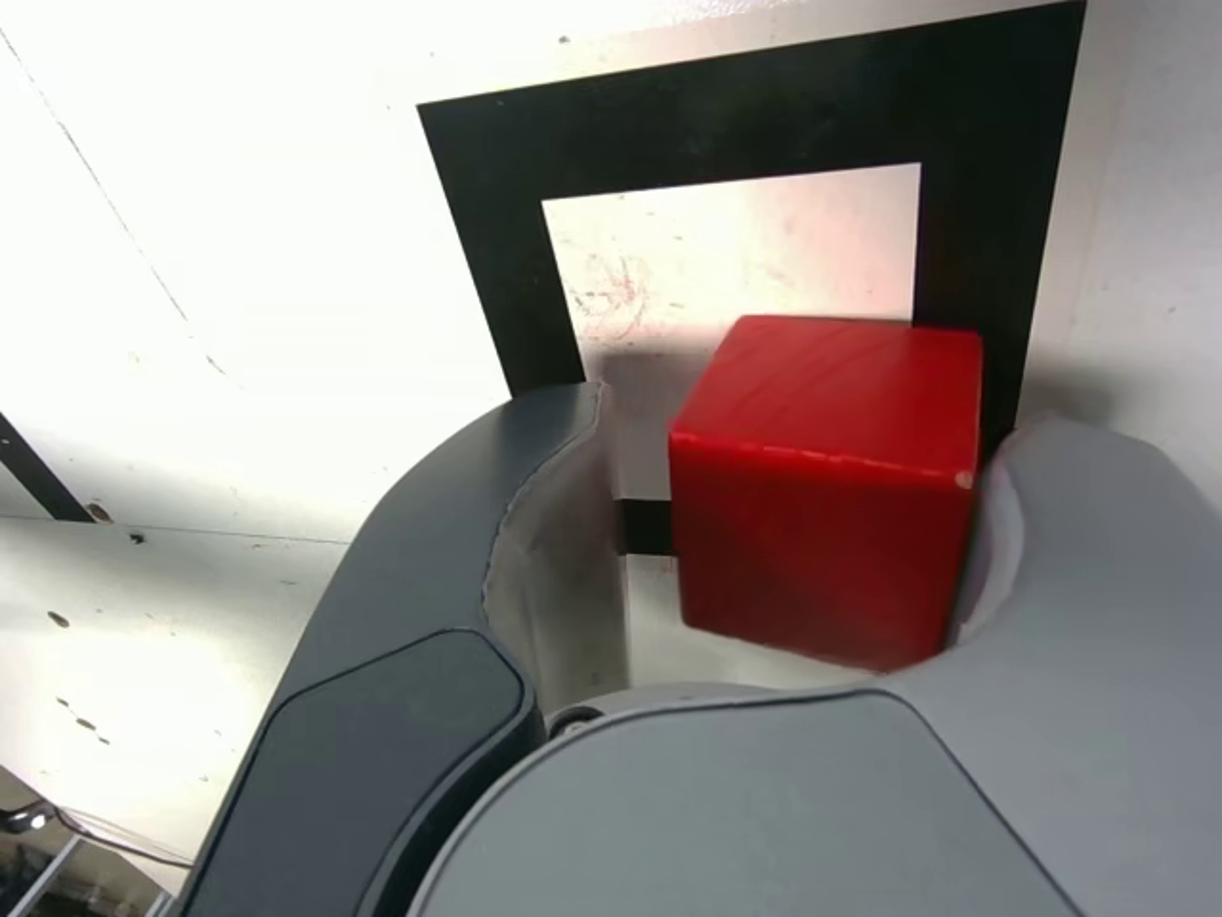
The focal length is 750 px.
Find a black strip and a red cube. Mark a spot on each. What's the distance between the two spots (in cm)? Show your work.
Black strip: at (31, 472), depth ≈ 23.7 cm
Red cube: at (825, 438), depth ≈ 10.3 cm
Gap across the image ≈ 21.5 cm
Depth gap = 23.7 − 10.3 = 13.4 cm
Straight-line distance = √(gap across the image² + depth gap²) = √(21.5² + 13.4²) = 25.3 cm
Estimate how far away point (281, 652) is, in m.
0.272
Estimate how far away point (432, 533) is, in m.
0.091
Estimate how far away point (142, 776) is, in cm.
42.6
